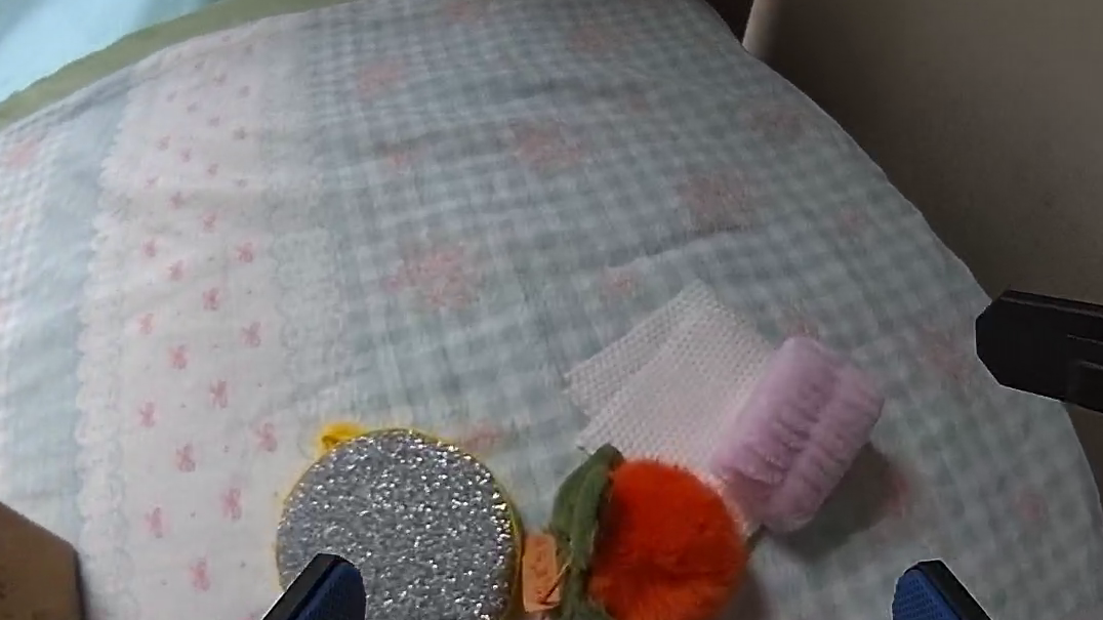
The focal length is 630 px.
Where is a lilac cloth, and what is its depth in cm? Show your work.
Location: (811, 410)
Opposite edges: (747, 513), (843, 360)
Span in pixels = sqrt((843 - 747)^2 + (513 - 360)^2) = 181 px
True span: about 7.6 cm
Distance from the camera = focal length * true span / span in pixels = 630 * 7.6 / 181 = 26.5 cm
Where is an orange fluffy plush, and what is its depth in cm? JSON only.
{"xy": [668, 559], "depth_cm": 21.3}
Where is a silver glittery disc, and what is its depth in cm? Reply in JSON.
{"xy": [401, 502], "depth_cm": 24.4}
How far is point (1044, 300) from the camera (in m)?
0.10
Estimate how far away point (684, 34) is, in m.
0.46
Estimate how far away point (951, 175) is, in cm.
52.2
